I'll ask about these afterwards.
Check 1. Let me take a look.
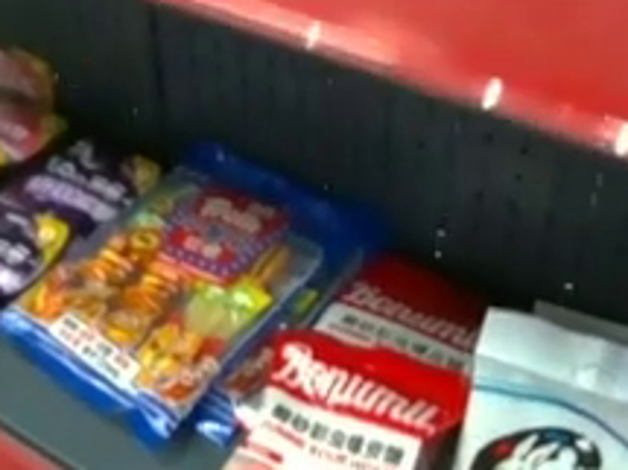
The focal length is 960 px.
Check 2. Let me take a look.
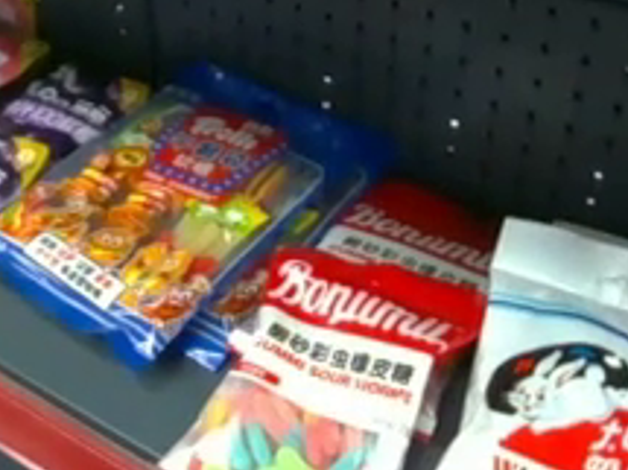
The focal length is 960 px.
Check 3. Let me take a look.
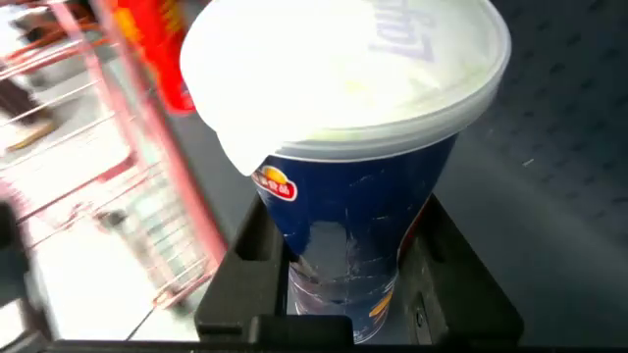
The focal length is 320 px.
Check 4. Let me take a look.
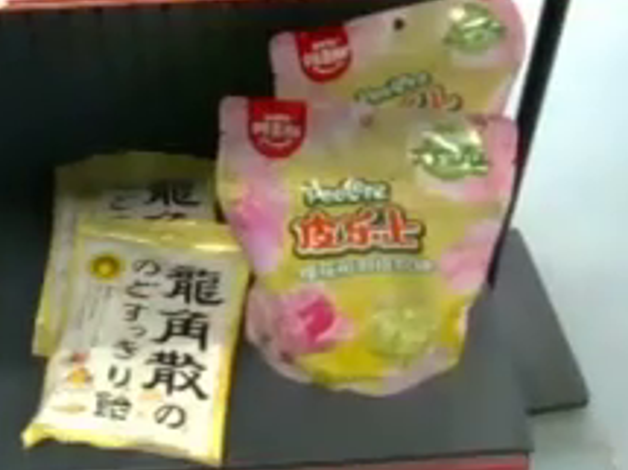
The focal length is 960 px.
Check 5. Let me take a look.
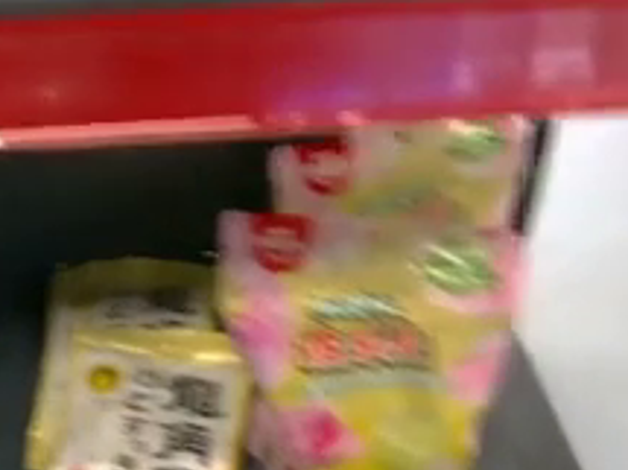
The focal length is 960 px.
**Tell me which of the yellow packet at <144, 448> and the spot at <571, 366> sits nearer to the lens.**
yellow packet at <144, 448>

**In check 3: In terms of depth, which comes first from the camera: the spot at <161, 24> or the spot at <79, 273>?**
spot at <161, 24>

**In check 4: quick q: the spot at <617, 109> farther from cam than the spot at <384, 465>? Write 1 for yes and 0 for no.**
1

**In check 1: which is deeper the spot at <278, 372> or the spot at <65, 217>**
spot at <65, 217>

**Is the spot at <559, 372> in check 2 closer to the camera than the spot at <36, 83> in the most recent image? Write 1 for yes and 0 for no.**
0

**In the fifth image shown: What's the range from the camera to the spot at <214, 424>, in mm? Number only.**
668

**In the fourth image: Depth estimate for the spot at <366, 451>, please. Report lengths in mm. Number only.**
646

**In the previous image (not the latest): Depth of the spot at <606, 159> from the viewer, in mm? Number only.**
1566

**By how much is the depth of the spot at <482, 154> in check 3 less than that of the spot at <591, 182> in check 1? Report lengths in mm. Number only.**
268

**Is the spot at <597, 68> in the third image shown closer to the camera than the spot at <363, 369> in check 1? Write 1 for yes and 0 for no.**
1

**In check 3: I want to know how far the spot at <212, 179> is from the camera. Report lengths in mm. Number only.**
358

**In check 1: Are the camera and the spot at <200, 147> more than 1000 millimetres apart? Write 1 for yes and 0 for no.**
0

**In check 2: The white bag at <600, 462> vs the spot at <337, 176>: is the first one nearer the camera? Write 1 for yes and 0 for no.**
1

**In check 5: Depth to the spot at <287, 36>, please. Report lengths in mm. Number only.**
303

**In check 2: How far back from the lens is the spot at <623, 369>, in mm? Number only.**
510

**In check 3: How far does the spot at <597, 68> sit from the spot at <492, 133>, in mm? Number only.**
114

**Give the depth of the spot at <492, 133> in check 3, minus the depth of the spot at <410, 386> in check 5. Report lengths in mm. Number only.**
-237

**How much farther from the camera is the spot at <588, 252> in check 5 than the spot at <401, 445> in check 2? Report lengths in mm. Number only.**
1062

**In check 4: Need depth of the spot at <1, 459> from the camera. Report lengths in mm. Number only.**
623

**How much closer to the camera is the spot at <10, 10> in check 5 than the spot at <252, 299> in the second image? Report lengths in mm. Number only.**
300

